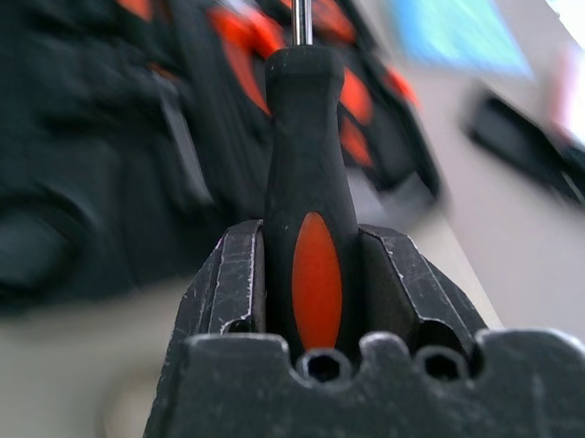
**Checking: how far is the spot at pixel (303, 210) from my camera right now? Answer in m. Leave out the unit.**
0.087

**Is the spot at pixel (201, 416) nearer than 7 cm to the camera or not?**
yes

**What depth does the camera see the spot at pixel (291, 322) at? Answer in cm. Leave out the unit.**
7.9

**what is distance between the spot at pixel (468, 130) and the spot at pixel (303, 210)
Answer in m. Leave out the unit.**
0.329

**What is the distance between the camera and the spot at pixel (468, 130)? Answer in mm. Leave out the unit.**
364

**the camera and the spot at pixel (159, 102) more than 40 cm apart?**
no

